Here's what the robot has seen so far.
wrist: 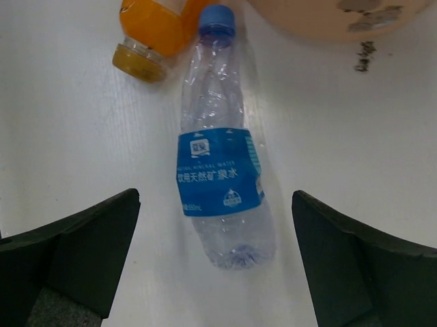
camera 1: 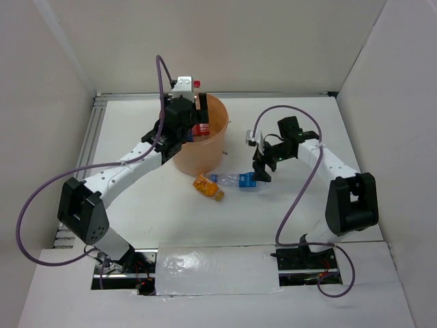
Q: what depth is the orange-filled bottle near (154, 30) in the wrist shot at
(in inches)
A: Estimated at 8.4 inches.
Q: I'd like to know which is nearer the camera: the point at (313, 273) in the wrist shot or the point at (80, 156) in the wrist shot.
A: I'd say the point at (313, 273) in the wrist shot.
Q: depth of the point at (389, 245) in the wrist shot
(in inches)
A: Somewhere near 2.9 inches.
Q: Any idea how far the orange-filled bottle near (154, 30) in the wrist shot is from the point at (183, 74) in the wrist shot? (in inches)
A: They're about 2.0 inches apart.
